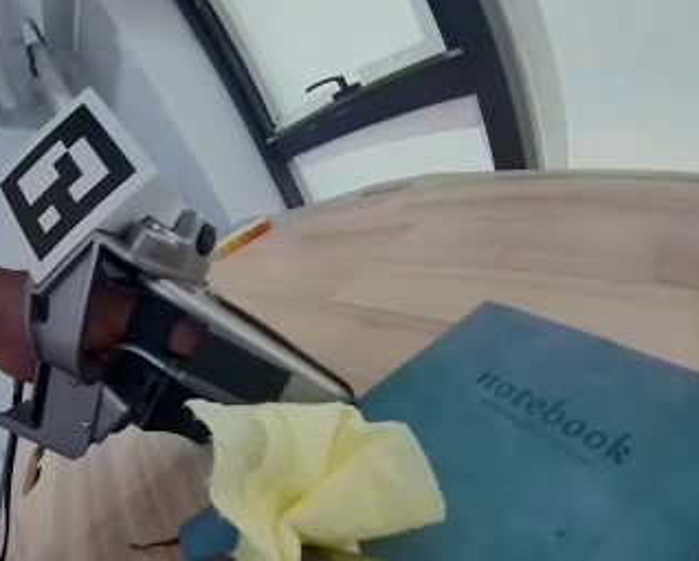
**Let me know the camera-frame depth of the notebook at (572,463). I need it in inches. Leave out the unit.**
3.7

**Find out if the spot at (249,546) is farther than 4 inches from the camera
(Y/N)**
N.

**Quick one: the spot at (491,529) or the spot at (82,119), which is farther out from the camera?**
spot at (82,119)

